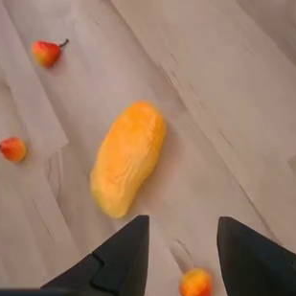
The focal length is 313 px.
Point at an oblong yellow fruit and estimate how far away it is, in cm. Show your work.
Pixel: (127, 159)
Opposite edges: (98, 206), (156, 108)
Size in the image = √((156 − 98)² + (206 − 108)²) = 114 px
Real size ≈ 11.2 cm
Depth = focal length × real size ÷ size in the image = 313 × 11.2 ÷ 114 = 30.8 cm
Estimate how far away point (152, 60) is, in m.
0.366
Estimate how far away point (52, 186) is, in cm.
37.4
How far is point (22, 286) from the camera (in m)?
0.357
